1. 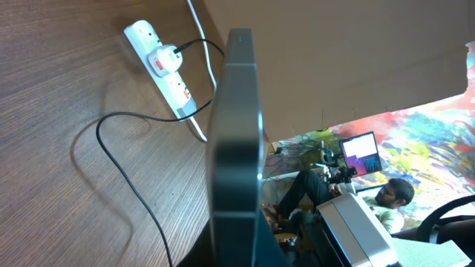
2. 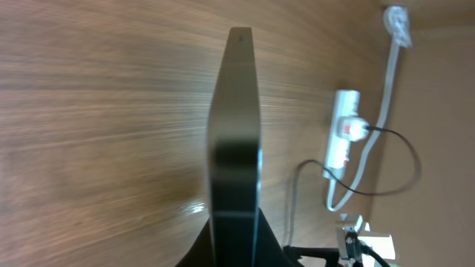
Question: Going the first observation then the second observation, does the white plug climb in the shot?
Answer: no

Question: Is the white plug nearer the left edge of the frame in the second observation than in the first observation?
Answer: no

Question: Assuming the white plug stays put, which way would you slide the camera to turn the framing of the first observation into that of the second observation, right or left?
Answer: left

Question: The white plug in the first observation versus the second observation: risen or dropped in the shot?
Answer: risen

